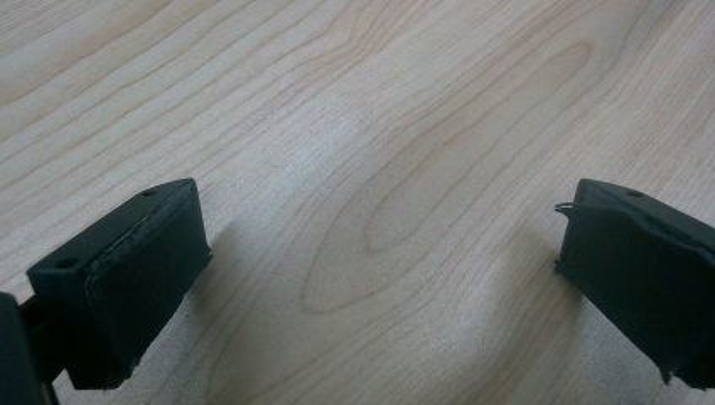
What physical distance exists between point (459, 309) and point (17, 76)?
6.03 inches

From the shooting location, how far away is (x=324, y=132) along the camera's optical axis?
110 mm

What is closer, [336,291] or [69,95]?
[336,291]

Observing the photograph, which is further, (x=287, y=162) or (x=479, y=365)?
(x=287, y=162)

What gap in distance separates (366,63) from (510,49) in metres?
0.05

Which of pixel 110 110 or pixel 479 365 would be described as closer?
pixel 479 365

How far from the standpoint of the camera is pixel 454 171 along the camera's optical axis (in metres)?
0.11

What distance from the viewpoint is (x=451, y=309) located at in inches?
3.58

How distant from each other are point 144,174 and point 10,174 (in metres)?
0.04

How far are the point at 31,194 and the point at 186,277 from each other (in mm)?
63

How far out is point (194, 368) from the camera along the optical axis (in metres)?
0.09

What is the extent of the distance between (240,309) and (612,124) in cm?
12.1

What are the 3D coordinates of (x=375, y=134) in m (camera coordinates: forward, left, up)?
(0.110, -0.005, 0.021)

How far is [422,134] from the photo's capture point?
0.361 feet

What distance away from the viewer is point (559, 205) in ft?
0.33

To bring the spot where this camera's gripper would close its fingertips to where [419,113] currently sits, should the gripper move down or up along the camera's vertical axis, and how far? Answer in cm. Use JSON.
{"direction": "up", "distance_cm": 2.9}

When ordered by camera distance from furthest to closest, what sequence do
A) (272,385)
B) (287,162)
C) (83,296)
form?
(287,162) > (272,385) > (83,296)

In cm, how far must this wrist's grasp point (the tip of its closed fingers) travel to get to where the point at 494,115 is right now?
4.4

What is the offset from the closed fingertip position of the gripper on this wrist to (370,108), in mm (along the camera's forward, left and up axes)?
(2, 6, 31)

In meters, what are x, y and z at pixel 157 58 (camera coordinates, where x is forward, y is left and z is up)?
(0.121, 0.066, 0.048)

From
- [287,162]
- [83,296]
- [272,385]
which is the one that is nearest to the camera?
[83,296]

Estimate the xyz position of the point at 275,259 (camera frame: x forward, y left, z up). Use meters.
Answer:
(0.096, 0.021, -0.015)

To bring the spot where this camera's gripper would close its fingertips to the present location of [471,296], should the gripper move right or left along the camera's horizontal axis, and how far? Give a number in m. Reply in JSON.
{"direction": "right", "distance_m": 0.019}

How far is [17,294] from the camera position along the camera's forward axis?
92 mm

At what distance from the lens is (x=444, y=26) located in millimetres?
127

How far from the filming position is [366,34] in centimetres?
12.5

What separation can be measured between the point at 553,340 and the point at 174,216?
3.59 inches
